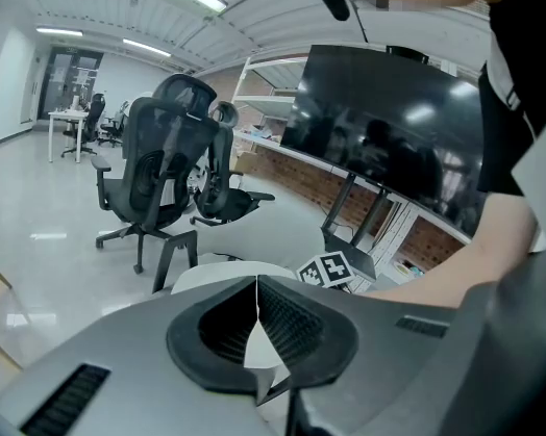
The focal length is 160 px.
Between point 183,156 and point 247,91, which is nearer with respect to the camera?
point 183,156

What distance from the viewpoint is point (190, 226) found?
1421 mm

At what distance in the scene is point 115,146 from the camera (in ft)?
7.818

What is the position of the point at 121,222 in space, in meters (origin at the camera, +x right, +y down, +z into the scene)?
(-1.325, 0.069, 1.026)

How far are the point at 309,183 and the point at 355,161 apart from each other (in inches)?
43.41

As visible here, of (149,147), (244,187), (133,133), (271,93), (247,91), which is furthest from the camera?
(247,91)

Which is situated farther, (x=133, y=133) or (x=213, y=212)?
(x=213, y=212)

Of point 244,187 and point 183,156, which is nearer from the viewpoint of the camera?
point 183,156

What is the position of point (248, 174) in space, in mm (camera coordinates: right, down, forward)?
(-272, -492, 1696)

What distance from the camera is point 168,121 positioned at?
1.710 ft

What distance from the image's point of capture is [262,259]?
24.31 inches

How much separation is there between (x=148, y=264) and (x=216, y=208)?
2.066 ft

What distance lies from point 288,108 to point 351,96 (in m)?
0.884

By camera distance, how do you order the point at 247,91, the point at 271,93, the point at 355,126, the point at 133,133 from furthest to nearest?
the point at 247,91, the point at 271,93, the point at 355,126, the point at 133,133

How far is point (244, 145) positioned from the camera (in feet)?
7.672

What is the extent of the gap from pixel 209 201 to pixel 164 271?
0.703m

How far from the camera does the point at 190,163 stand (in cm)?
85.8

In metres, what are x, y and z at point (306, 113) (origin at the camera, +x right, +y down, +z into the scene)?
(0.204, -0.584, 0.775)

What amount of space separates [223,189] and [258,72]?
167.7 cm

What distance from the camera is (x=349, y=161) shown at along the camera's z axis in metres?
0.735

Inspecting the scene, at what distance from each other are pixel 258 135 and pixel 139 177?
115.7 centimetres

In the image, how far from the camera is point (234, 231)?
0.570m

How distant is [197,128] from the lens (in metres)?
0.673
